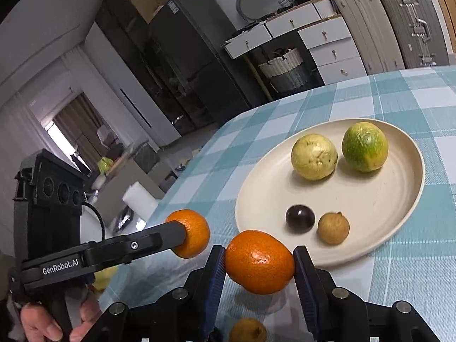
### If I'm setting the small brown fruit seen at (333,228) down, will it need more room than the yellow guava?
no

### If this photo were flipped upside down, would the small yellow fruit seen at (247,336) appear below the yellow guava?
no

### In the camera's view, should the gripper head right or left to get from the small yellow fruit seen at (247,336) to the small brown fruit seen at (333,228)?
right

### In a vertically flipped version of this photo, is the green citrus on the left or right?
right

### If this photo were turned upside down, which would then appear higher in it: the dark round fruit seen at (300,219) or the small yellow fruit seen at (247,336)?
the small yellow fruit

### If you scatter-plot the objects' pixel coordinates on matplotlib's default y-up axes without inverting them, which of the small brown fruit seen at (333,228) or the yellow guava is plotted higher?
the small brown fruit

